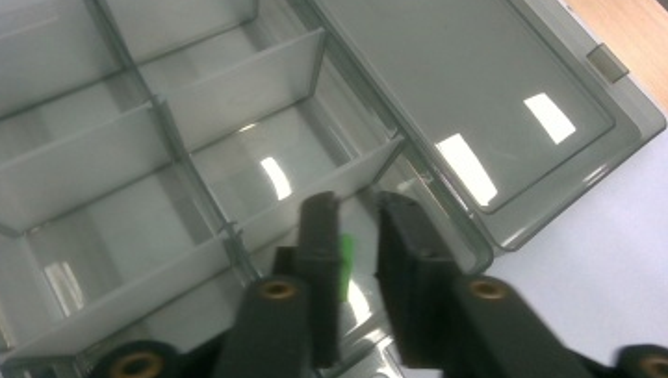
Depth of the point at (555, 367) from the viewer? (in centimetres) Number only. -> 5.0
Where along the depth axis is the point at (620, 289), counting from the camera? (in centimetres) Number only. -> 17.6
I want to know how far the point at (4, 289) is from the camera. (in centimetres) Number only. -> 13.3
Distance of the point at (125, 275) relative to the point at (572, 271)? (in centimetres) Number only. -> 18.0
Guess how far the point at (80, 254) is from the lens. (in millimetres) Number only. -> 141
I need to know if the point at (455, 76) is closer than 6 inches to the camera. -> No
